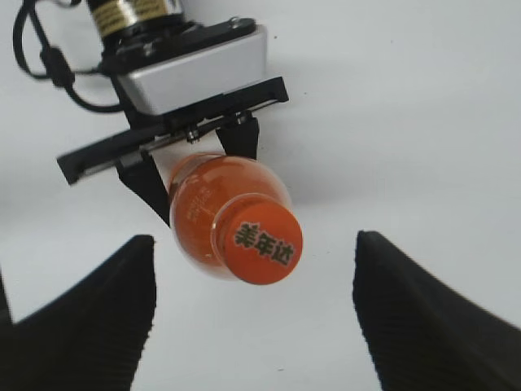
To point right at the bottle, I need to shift 0.3 inches to the left and 0.1 inches up.
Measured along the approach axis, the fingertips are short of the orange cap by 0.7 inches.
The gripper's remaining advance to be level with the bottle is 0.8 inches.
